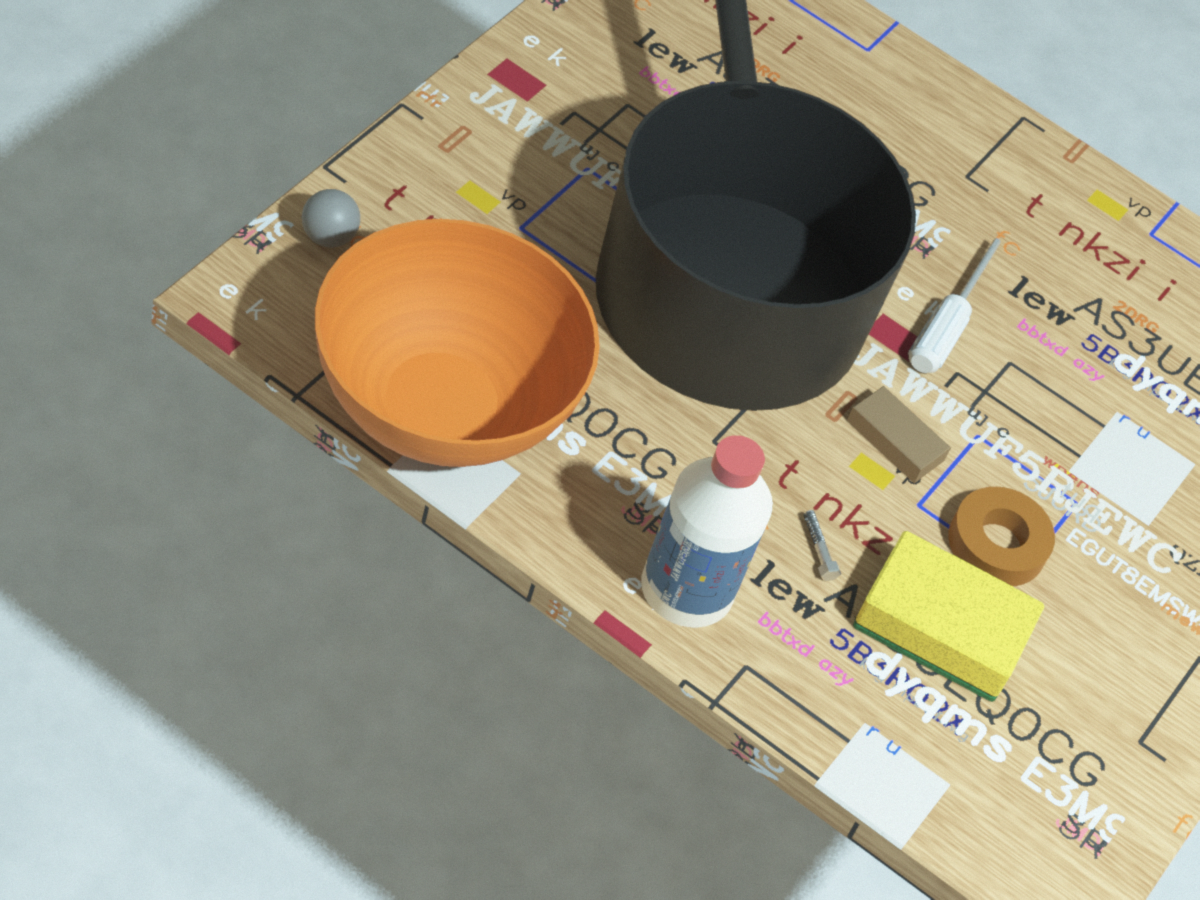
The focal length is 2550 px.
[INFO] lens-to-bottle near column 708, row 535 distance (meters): 1.54
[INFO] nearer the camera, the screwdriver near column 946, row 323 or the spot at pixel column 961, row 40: screwdriver near column 946, row 323
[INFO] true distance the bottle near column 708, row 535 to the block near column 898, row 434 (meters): 0.24
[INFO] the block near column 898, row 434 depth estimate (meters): 1.72
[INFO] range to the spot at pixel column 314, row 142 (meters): 2.61
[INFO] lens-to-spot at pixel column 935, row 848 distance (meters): 1.56
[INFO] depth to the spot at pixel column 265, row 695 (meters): 2.22
